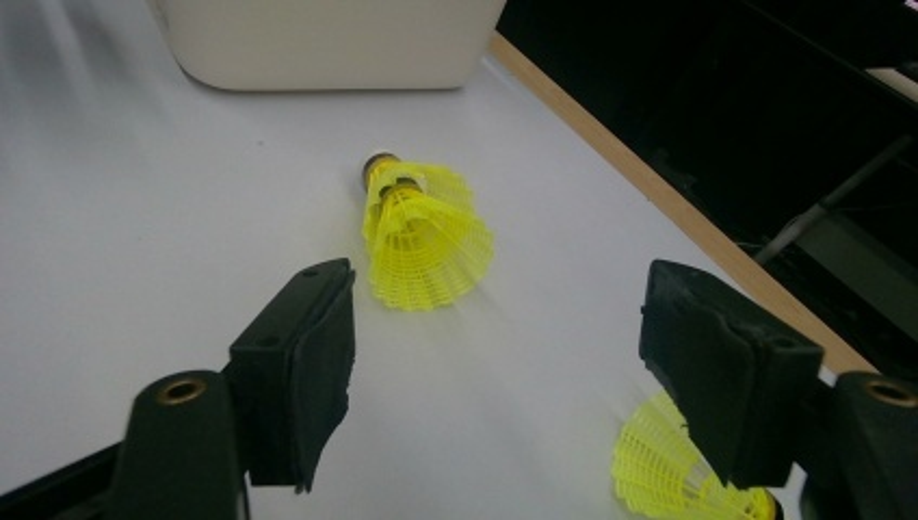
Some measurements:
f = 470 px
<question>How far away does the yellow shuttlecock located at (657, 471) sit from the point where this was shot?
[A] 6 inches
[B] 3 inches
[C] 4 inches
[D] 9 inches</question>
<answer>D</answer>
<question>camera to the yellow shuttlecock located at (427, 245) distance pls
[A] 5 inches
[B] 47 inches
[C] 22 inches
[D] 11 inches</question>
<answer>D</answer>
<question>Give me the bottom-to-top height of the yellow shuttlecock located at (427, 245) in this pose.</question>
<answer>2 inches.</answer>
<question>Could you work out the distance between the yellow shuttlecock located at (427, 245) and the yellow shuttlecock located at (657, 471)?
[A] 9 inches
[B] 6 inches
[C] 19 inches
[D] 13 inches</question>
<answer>B</answer>
